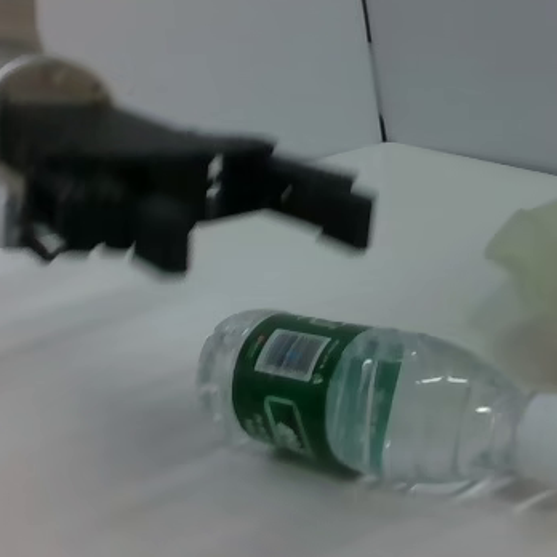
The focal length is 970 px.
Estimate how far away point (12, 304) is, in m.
0.72
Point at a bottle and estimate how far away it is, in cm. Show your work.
Location: (381, 402)
Edges: (383, 483), (408, 332)
Apparent size = √((408 − 383)² + (483 − 332)²) = 153 px
Actual size ≈ 6.2 cm
Depth = focal length × actual size / apparent size = 970 × 6.2 / 153 = 39.3 cm
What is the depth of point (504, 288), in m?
0.60
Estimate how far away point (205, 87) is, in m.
0.96
